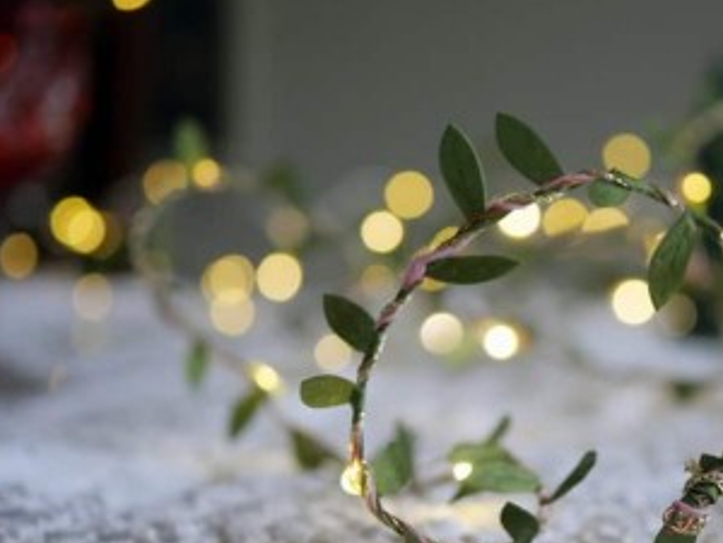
how long is the green leaf seen at x=671, y=259
(in millimetres) Reply in plain English. -> Around 22 millimetres long.
Let me know the depth of the loop of garland seen at x=663, y=281. (in millimetres) Reply in plain English. -> I'd say 443 millimetres.
